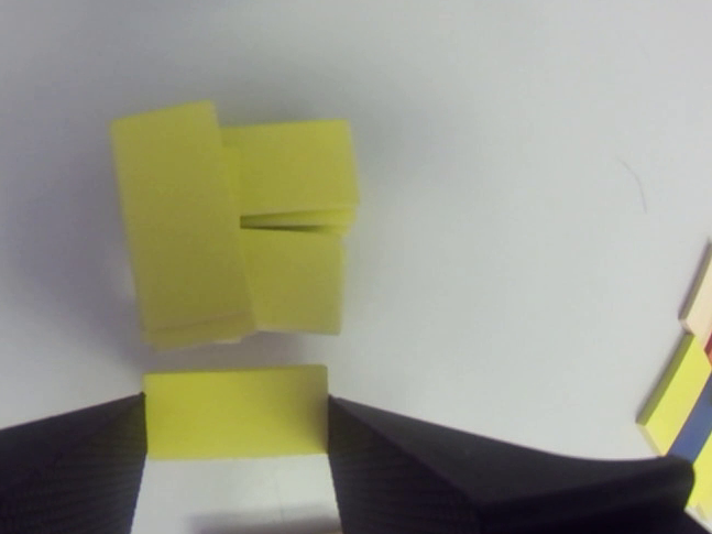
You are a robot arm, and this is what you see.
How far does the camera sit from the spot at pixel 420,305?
roughly 0.14 meters

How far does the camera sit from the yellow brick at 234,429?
roughly 0.13 meters

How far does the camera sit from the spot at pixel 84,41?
roughly 0.12 meters

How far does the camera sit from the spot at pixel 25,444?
roughly 0.07 meters

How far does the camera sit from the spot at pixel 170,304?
roughly 0.09 meters

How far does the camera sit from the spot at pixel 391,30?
roughly 0.15 meters

